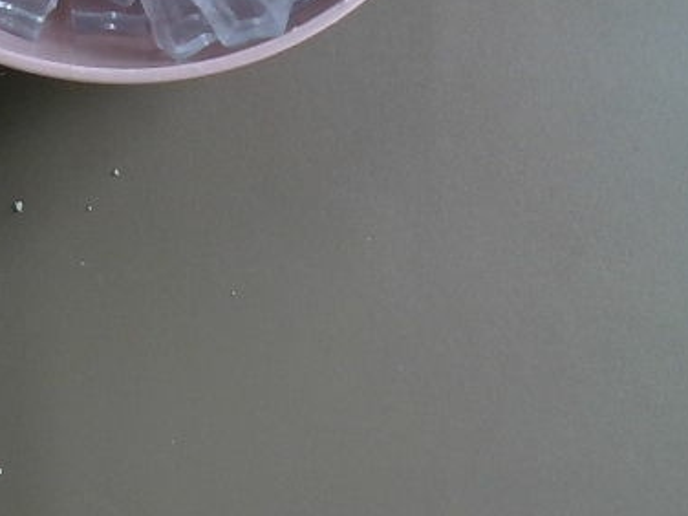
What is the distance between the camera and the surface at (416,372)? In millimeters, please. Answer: 332
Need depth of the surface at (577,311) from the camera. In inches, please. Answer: 13.4
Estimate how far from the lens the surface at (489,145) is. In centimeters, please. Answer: 32.8
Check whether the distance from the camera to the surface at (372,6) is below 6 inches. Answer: no
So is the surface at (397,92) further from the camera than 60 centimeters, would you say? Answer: no
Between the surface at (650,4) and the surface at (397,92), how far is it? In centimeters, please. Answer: 10.2
